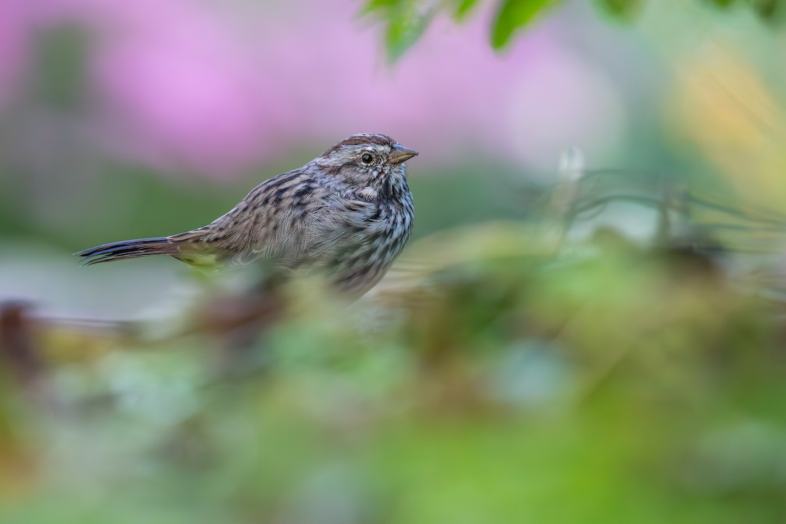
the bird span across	4.8 cm
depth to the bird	50.4 cm
